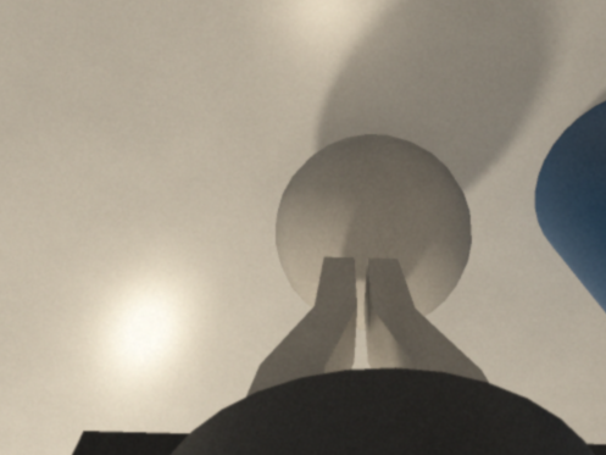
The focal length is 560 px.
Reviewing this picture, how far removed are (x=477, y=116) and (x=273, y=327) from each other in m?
0.126

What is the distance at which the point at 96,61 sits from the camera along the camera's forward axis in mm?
200

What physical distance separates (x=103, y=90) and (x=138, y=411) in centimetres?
15.6

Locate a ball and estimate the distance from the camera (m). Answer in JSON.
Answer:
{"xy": [374, 218], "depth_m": 0.159}

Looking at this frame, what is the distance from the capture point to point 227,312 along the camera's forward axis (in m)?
0.249

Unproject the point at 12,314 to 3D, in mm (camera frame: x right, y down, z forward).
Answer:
(-127, 38, 251)

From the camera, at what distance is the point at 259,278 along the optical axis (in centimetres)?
24.1

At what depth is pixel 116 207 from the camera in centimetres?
22.6

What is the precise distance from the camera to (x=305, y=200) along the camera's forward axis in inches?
6.69

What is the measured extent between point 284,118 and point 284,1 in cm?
4.1

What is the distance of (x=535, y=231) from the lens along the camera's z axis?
22.8cm

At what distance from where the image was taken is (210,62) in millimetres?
199

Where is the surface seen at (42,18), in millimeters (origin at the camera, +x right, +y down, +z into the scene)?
(-90, -72, 194)

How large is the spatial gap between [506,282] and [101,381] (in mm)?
191

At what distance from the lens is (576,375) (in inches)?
10.33
